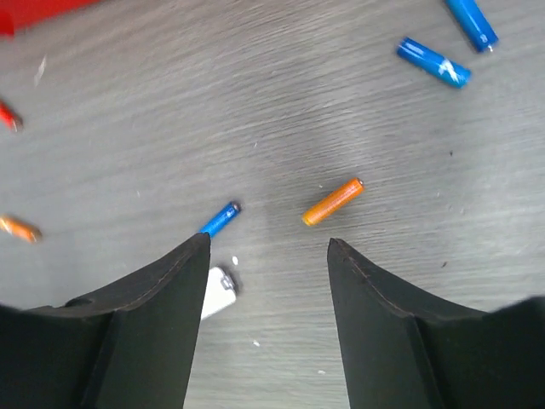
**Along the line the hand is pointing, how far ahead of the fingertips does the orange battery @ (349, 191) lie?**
5.4 cm

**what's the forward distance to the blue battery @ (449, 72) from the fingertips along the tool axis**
8.8 cm

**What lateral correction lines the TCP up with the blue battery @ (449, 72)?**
right by 9.7 cm

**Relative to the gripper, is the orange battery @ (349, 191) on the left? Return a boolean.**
false

